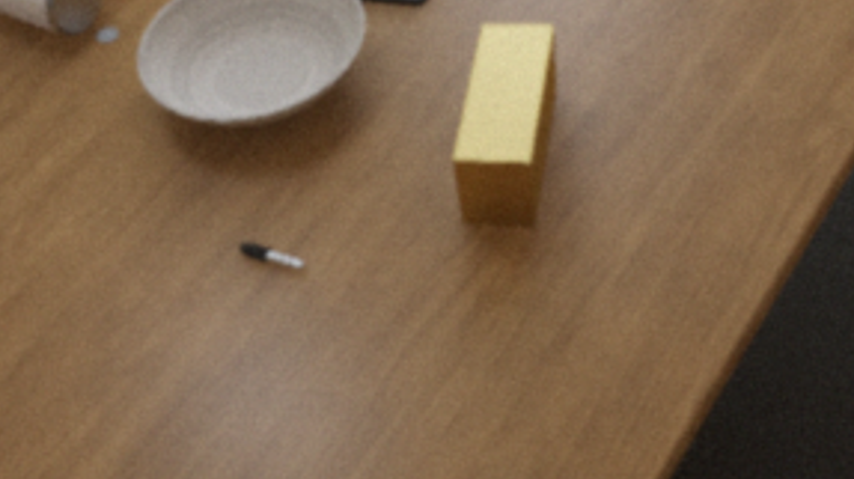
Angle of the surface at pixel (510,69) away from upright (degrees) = 90
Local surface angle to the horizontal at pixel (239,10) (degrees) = 41
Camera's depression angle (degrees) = 49
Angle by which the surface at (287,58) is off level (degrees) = 0
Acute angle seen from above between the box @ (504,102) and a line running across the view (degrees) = 80
